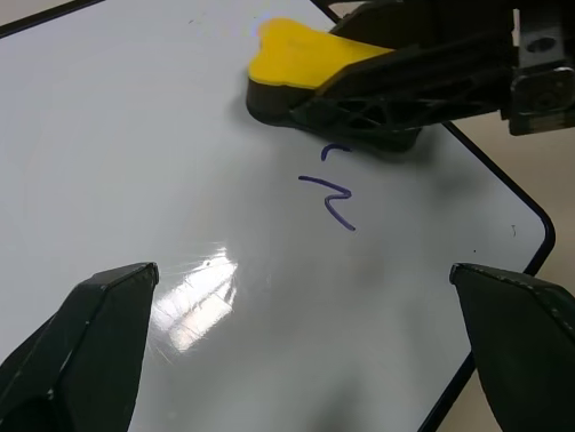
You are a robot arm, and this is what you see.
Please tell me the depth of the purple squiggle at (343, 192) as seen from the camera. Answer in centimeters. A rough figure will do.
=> 18 cm
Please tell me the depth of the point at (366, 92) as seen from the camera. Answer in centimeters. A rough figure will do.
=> 14 cm
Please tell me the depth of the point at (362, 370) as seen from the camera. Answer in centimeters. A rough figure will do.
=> 15 cm
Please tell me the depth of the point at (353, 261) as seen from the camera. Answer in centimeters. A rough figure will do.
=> 17 cm
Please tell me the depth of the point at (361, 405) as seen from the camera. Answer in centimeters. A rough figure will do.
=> 14 cm
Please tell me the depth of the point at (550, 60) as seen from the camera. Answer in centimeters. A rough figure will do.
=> 12 cm
